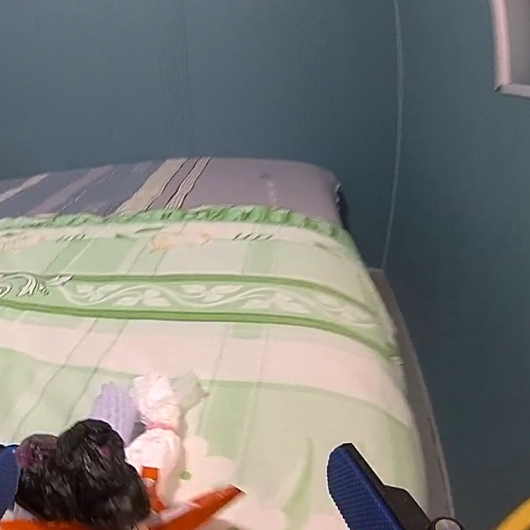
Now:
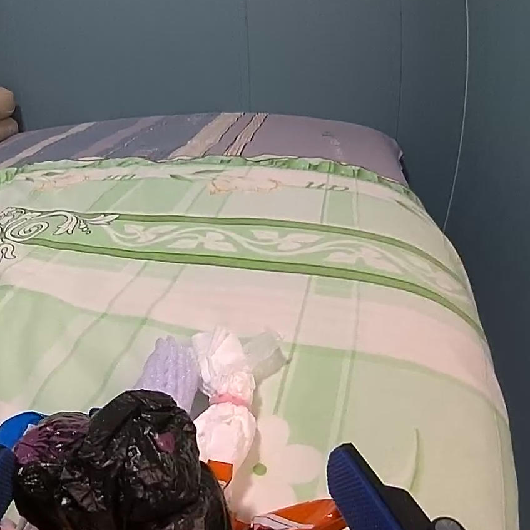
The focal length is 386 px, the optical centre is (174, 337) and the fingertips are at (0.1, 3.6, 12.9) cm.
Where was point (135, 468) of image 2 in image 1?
[87, 468]
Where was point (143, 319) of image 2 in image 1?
[95, 368]
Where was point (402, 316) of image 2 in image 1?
[304, 350]
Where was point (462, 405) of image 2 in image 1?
[354, 416]
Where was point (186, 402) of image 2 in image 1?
[127, 428]
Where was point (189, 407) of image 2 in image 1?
[129, 432]
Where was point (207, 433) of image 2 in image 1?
[142, 450]
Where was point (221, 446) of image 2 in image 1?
[151, 457]
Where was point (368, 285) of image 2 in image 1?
[277, 326]
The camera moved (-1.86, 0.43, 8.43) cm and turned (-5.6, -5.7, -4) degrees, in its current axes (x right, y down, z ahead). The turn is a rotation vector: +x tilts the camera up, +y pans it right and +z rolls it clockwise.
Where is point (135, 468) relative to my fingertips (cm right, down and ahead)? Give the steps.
Match in image 1: (87, 468)
Lens distortion: too large to triangulate
Depth by eye: about 10.6 cm
Right of the camera: about -1.1 cm
Down from the camera: about 3.8 cm
From the fingertips = (right, down, depth) - fingertips = (-1.1, 3.8, 10.6) - (0.1, 3.6, 12.9) = (-1.2, 0.2, -2.3) cm
Between the fingers? yes
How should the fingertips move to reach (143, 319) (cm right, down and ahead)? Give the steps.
Match in image 1: (95, 368)
Lens distortion: small
With the camera's turn undone = (95, 368) rotated by (5.6, 5.7, 4) degrees = (134, 326)
Parallax in x = 134 - 143 = -9 px, too small to triangulate
Depth by eye: about 33.6 cm
Right of the camera = (x - centre x) * depth / focal length = (143 - 174) * 33.6 / 386 = -2.7 cm
Down from the camera = (y - centre y) * depth / focal length = (319 - 337) * 33.6 / 386 = -1.6 cm
From the fingertips = (right, down, depth) - fingertips = (-2.7, -1.6, 33.6) - (0.1, 3.6, 12.9) = (-2.8, -5.2, 20.7) cm
Between the fingers? no
